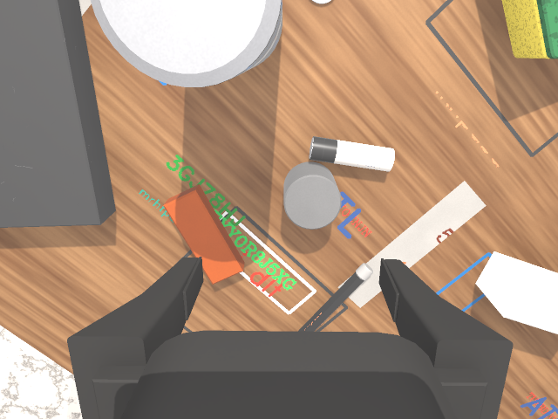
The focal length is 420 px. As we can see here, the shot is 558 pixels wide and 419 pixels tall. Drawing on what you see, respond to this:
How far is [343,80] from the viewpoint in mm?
250

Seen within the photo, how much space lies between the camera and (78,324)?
0.310m

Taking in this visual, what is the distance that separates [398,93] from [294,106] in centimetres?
6.2

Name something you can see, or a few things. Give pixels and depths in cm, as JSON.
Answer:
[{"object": "battery", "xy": [351, 154], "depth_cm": 25.0}, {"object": "can", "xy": [192, 37], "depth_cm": 11.8}, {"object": "cylinder", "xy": [311, 195], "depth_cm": 24.1}, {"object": "box", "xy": [10, 117], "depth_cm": 23.3}, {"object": "pencil", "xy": [337, 298], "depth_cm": 29.1}, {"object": "block", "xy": [205, 234], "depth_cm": 26.9}]

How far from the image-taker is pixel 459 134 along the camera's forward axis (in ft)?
0.853

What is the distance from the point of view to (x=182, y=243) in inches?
11.30

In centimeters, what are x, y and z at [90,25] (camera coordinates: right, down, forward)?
(-10.5, -10.3, 24.1)

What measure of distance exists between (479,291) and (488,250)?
1.27 inches

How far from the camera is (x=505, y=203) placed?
0.903ft

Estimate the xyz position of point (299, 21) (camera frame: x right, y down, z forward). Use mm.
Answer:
(12, -106, 239)

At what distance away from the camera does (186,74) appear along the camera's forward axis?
12.2cm

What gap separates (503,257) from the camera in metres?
0.279

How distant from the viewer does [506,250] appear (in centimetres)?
28.7
